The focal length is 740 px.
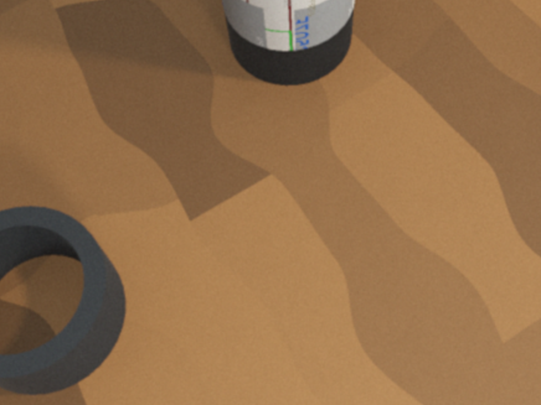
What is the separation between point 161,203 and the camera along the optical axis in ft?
1.588

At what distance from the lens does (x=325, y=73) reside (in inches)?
20.36

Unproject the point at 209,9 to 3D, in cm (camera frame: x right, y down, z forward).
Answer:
(-4.5, -14.2, 55.0)

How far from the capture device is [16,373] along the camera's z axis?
392 millimetres

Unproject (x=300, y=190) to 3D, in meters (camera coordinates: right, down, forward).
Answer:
(0.020, -0.008, 0.483)

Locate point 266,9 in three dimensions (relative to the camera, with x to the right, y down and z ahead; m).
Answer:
(-0.003, -0.116, 0.448)

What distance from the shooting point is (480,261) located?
45.5cm

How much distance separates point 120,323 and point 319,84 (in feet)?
0.691

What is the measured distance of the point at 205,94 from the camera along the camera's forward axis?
0.518 metres

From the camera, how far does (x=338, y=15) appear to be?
47.0 centimetres

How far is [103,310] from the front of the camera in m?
0.411

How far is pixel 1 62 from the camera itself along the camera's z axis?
54.0 centimetres

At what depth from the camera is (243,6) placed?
45.7cm
